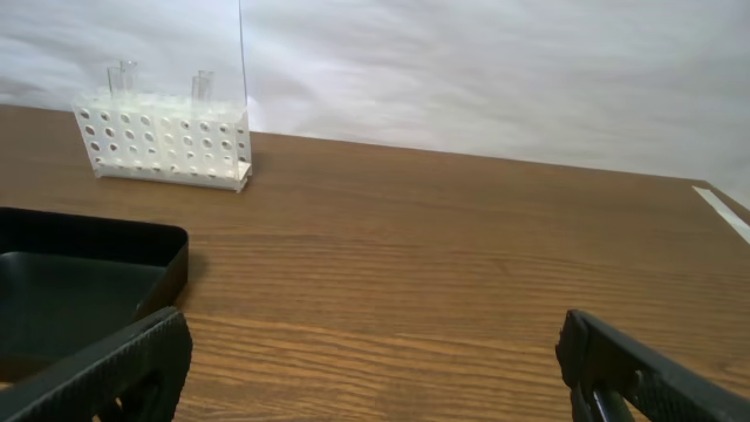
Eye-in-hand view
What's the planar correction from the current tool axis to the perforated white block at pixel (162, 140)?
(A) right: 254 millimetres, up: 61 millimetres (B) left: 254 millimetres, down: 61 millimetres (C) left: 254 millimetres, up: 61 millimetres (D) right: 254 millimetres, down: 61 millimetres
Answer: B
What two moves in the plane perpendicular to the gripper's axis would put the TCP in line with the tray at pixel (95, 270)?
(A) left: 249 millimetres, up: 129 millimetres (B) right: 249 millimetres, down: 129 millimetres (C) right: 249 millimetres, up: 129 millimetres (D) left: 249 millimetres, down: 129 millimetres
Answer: D
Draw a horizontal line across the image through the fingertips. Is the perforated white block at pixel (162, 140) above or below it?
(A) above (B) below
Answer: A
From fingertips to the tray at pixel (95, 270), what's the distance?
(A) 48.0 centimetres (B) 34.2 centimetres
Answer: B
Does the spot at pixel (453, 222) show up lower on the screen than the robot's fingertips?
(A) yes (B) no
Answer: B
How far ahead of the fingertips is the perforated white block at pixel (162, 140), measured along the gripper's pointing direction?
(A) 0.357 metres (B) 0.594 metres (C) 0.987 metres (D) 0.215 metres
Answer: A
